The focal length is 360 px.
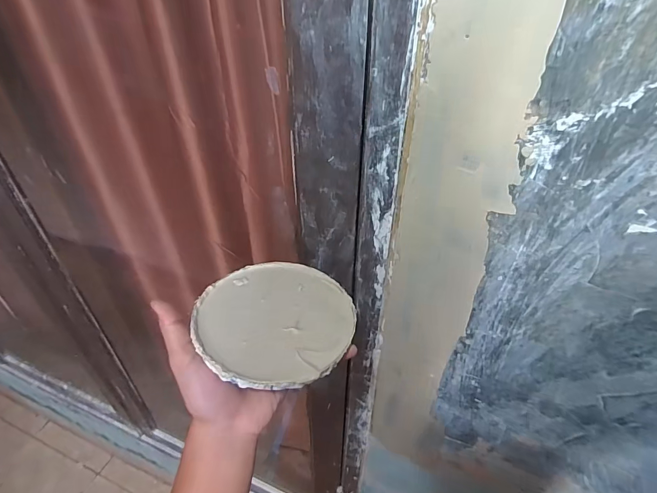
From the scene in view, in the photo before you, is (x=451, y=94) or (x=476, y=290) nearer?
(x=451, y=94)

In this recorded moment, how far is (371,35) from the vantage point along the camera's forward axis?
0.288 metres

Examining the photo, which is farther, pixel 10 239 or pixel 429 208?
pixel 10 239

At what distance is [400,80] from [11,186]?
0.705 m

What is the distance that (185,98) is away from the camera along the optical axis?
0.630 metres

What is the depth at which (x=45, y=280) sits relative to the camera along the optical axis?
0.800 m

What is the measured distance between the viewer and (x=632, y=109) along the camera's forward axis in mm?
239

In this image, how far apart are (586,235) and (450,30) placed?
190 millimetres

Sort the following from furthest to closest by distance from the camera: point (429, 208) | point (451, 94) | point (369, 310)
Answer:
point (369, 310), point (429, 208), point (451, 94)

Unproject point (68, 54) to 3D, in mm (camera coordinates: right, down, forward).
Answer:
(-479, -353, 698)

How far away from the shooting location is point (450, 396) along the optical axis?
465mm

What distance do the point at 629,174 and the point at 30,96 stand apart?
957mm

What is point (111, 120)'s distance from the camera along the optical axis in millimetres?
779

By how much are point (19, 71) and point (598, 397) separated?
1035 mm

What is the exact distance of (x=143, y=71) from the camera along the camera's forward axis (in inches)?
27.62

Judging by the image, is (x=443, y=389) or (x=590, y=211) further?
(x=443, y=389)

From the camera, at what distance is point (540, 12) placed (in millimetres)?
233

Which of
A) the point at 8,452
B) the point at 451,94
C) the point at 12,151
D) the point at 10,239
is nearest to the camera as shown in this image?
the point at 451,94

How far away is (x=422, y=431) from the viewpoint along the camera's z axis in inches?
20.96

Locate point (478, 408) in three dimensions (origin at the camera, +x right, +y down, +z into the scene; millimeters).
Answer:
(193, 208, 456)

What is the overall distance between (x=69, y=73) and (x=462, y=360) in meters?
0.850

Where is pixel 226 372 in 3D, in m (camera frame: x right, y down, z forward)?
(-0.082, 0.102, 0.290)

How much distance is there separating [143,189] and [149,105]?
211mm
